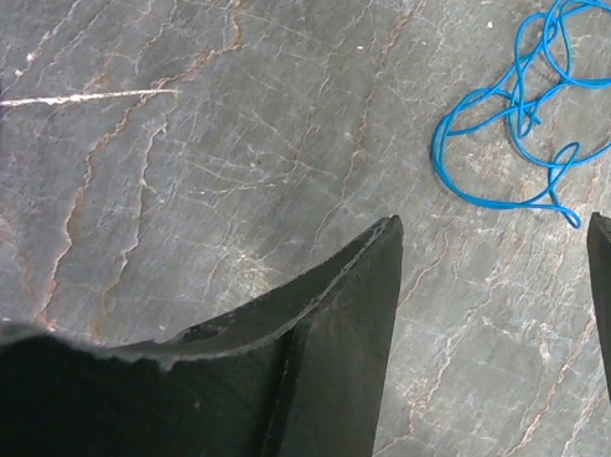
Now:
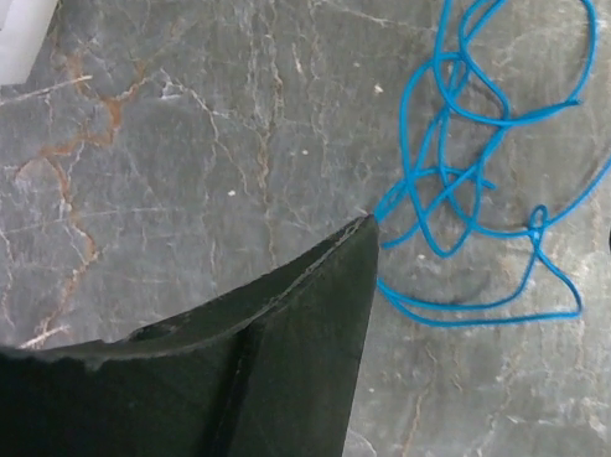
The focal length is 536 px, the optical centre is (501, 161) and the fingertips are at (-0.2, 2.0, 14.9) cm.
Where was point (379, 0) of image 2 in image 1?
out of view
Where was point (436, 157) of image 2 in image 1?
[514, 84]
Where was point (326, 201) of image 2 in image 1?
[423, 84]
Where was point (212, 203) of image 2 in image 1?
[342, 48]
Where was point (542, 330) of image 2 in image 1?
[532, 250]
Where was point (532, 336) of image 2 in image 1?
[523, 252]
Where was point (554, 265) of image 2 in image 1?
[557, 201]
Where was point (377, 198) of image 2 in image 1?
[458, 98]
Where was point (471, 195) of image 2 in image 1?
[523, 122]
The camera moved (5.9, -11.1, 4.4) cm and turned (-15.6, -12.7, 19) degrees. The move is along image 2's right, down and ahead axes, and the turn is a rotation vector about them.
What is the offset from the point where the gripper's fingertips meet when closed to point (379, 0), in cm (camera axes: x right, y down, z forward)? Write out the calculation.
Same point in image 1: out of view, so can't triangulate
Depth by eye ≈ 18.1 cm
Right of the camera = (x - centre x) * depth / focal length = (379 - 501) * 18.1 / 536 = -4.1 cm
Down from the camera = (y - centre y) * depth / focal length = (0 - 161) * 18.1 / 536 = -5.4 cm
Offset = (right, down, depth) - fingertips = (-4.1, -5.4, 18.1) - (-0.2, 2.0, 14.9) = (-3.9, -7.4, 3.2) cm
Between the fingers? no
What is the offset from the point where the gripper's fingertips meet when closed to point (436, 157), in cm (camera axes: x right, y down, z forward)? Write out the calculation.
Same point in image 1: (514, 84)
Lens distortion: small
Corrected for the turn = (514, 84) rotated by (15.6, 12.7, -19) degrees = (585, -98)
Disparity in y = -98 - 157 = -255 px
Pixels from centre = -98 - 161 = -259 px
Depth = (focal length * move down - pixels from centre * move ahead) / disparity = (536 * (-11.1) - (-259) * 4.4) / (-255) = (-5949.6 - (-1139.6)) / (-255) = -4810 / (-255) = 18.9 cm
Right of the camera = (x - centre x) * depth / focal length = (436 - 501) * 18.9 / 536 = -2.3 cm
Down from the camera = (y - centre y) * depth / focal length = (157 - 161) * 18.9 / 536 = -0.1 cm
Offset = (right, down, depth) - fingertips = (-2.3, -0.1, 18.9) - (-0.2, 2.0, 14.9) = (-2.1, -2.1, 4.0) cm
Between the fingers? no
